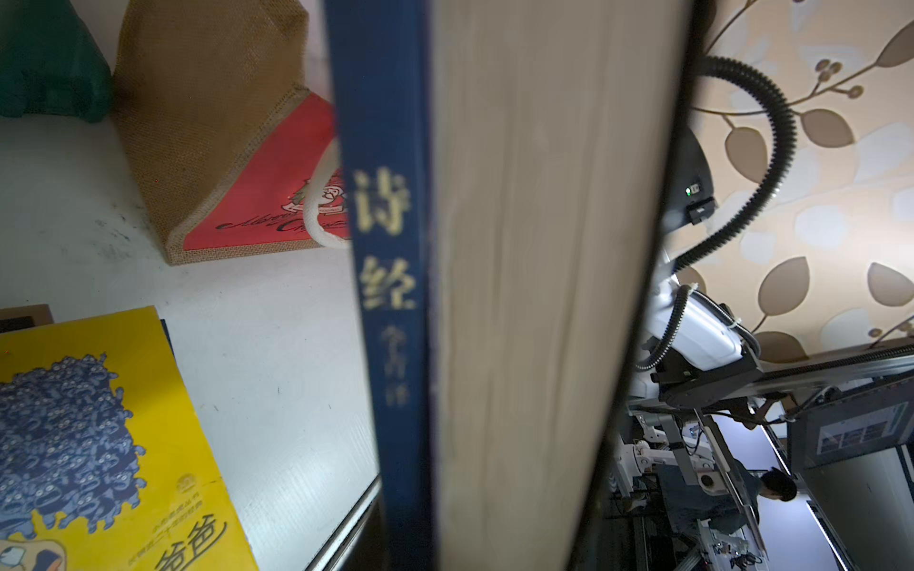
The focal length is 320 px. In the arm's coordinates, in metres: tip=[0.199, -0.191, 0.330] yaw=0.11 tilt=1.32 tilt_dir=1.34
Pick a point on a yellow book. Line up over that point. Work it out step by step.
Yellow book: pixel (99, 420)
Going straight down, the gripper lands at: (197, 511)
Error right in the picture ≈ -0.064 m
Error up in the picture ≈ 0.033 m
Picture right, in the arm's axes = (cos(yaw), sin(yaw)) = (cos(0.11), sin(0.11)) = (0.994, 0.110)
Picture up, in the arm's axes = (-sin(yaw), cos(yaw)) = (-0.110, 0.994)
Move = error right × picture right + error up × picture up = -0.064 × (0.994, 0.110) + 0.033 × (-0.110, 0.994) = (-0.067, 0.026) m
Target = tip + move = (0.199, -0.191) + (-0.067, 0.026) = (0.132, -0.165) m
Length of the move = √((-0.067)² + 0.026²) = 0.072 m
Lined up before the move (within 0.02 m)? 0.072 ≥ 0.02, so no
